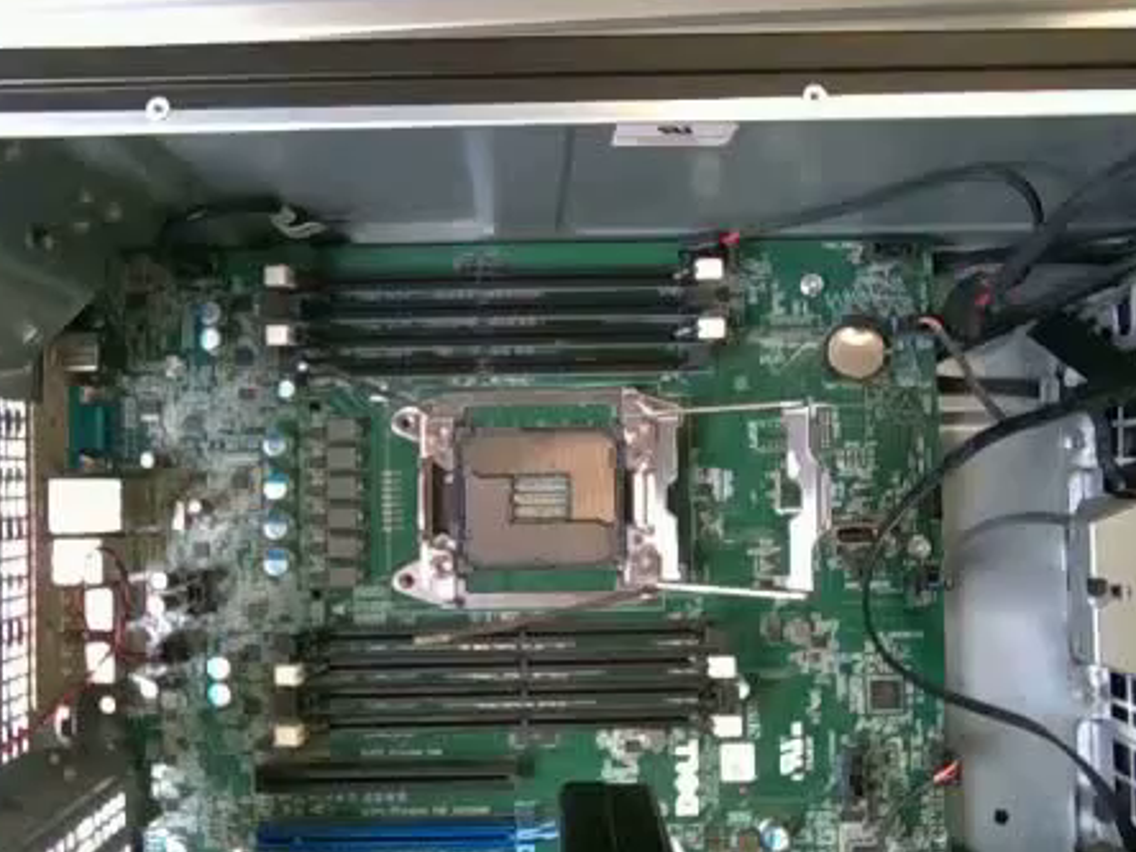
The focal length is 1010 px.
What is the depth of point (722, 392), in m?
0.36
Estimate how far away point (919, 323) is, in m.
0.34
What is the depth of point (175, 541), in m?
0.36
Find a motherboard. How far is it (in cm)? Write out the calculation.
Location: (497, 523)
Edges: (87, 625), (866, 555)
Size in pixels = sqrt((866 - 87)^2 + (625 - 555)^2) = 782 px
Actual size: about 27.2 cm
Depth = focal length * actual size / size in pixels = 1010 * 27.2 / 782 = 35.1 cm
